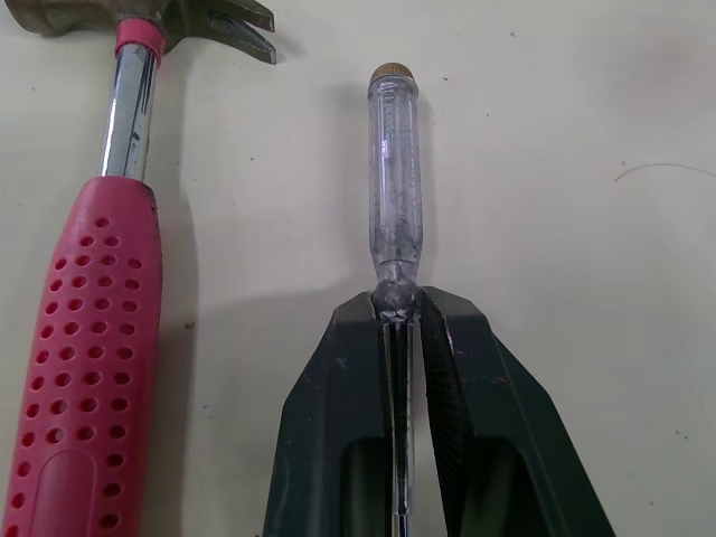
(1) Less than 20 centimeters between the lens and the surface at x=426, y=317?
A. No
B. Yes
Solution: B
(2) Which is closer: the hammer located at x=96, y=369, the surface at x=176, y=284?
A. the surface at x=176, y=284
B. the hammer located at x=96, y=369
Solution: B
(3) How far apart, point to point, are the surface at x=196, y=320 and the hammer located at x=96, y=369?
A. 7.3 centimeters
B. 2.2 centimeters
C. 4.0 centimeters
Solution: B
